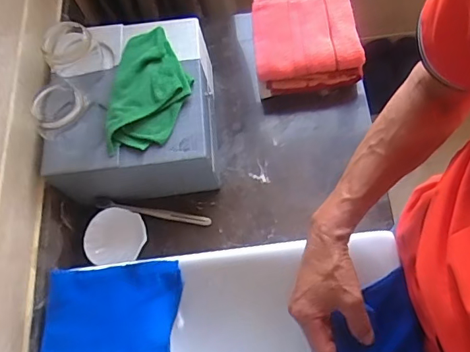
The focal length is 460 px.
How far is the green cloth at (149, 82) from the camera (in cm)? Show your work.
Edges: (162, 27), (131, 148)
Physical span ≈ 18.5 cm
Apparent span = sqrt((162 - 131)^2 + (148 - 27)^2) = 125 px
Depth = focal length * physical span / apparent span = 460 * 18.5 / 125 = 68.1 cm
